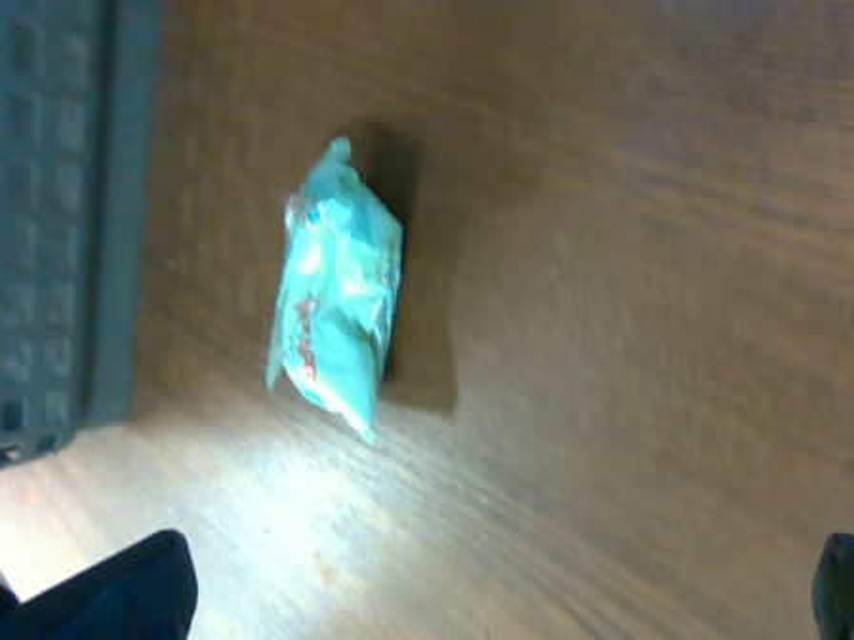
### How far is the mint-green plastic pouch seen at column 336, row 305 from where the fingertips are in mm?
198 mm

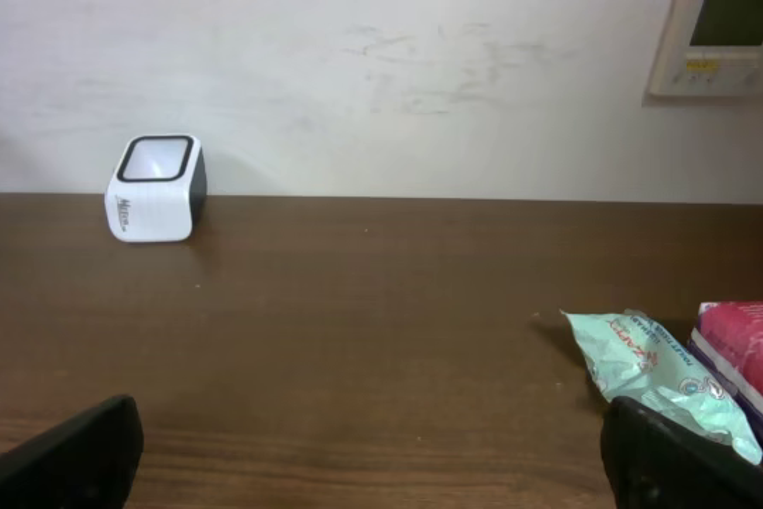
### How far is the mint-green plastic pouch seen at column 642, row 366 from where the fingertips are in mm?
273 mm

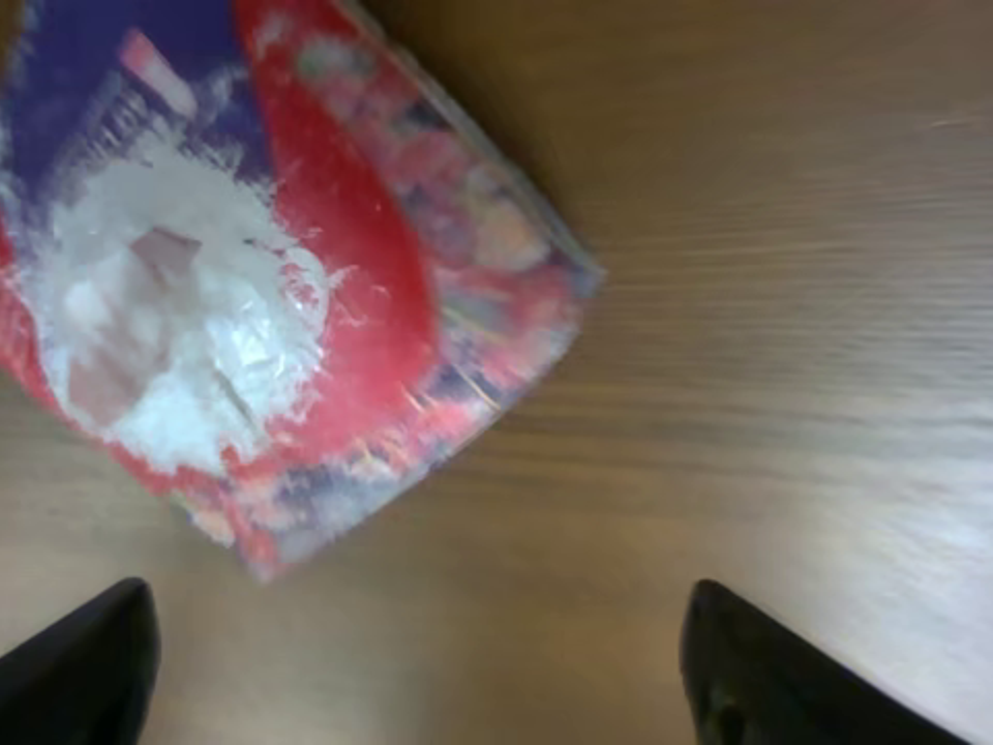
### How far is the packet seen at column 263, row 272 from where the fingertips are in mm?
72 mm

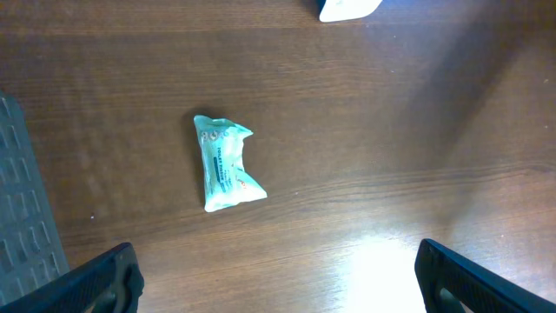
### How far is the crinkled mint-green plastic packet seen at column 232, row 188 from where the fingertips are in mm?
266 mm

